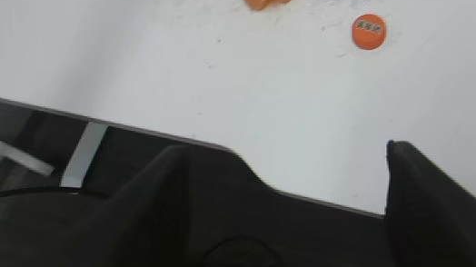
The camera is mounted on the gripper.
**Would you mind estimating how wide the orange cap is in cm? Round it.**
roughly 3 cm

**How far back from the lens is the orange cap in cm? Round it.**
roughly 37 cm

